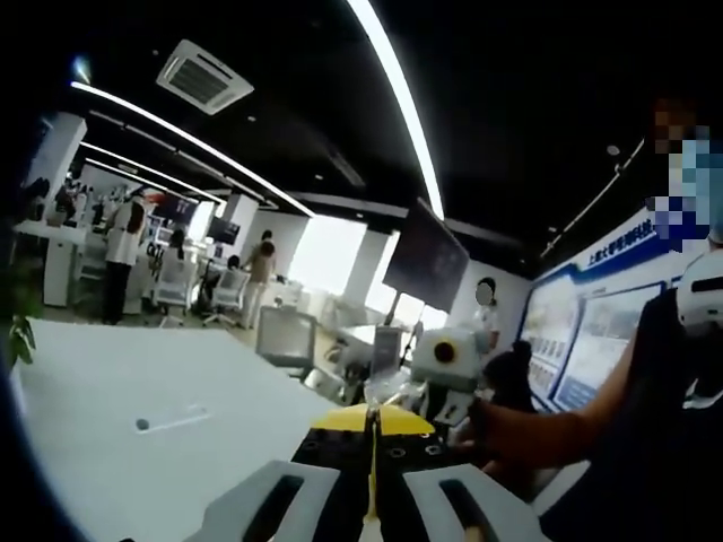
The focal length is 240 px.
Input: how far is pixel (259,276) from pixel (438,194) in real life
(Unit: feet) Answer in JSON.
Output: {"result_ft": 8.6}
Input: camera distance: pixel (449,148) less than pixel (285,455)? Answer in JSON.
Output: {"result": false}
Input: Need depth of pixel (438,194) from the camera. (Unit: feet) Answer in JSON.
Output: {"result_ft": 8.1}
Input: Going by depth from the camera, is pixel (505,296) the nearer one relative to pixel (247,335)? Answer in JSON.
Output: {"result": false}
